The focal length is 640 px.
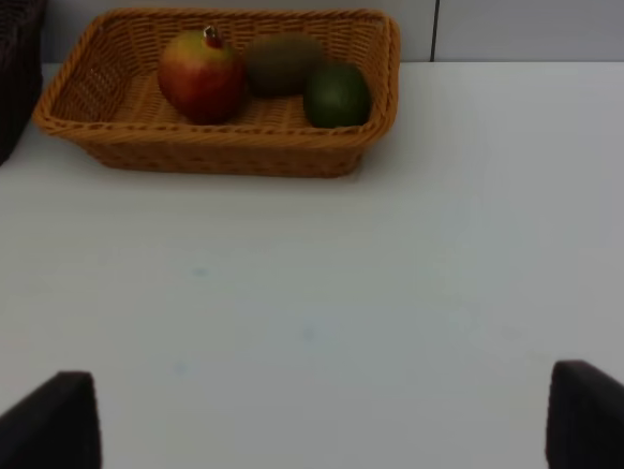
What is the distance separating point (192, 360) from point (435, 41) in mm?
418

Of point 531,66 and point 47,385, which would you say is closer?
point 47,385

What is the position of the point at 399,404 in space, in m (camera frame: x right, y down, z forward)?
(0.055, 0.107, 0.409)

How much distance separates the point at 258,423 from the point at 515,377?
0.545 feet

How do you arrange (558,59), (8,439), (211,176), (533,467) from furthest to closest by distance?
(558,59) → (211,176) → (533,467) → (8,439)

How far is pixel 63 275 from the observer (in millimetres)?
498

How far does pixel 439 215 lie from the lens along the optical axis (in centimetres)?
52.5

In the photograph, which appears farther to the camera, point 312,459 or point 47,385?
point 312,459

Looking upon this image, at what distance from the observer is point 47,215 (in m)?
0.547

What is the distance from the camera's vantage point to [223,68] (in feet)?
1.837

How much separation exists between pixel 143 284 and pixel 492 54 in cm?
42.6

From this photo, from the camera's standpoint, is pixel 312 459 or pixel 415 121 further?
pixel 415 121

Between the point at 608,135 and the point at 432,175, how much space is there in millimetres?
165

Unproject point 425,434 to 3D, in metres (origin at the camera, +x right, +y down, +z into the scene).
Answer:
(0.068, 0.121, 0.395)

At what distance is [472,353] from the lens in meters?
0.433

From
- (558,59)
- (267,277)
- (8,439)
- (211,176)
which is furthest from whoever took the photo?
(558,59)

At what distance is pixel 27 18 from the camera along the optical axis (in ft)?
1.913

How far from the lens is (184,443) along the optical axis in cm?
39.7

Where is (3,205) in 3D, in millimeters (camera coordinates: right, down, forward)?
(-266, -25, 558)

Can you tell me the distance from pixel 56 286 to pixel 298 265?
0.605 ft

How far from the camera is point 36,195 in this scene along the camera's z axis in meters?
0.565

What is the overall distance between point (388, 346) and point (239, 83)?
280 mm

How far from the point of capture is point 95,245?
0.519m
